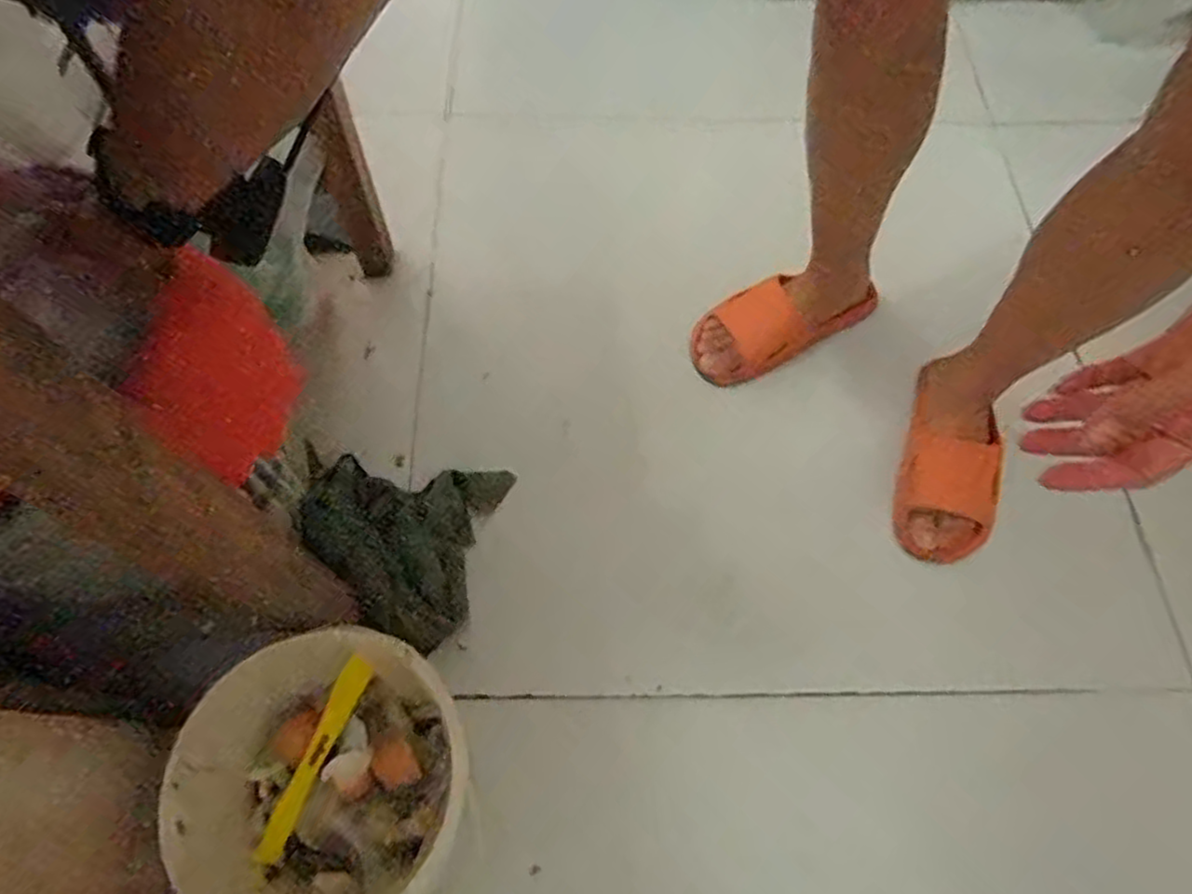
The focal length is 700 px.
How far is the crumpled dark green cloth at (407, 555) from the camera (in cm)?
70.8
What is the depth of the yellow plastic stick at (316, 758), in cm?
54.8
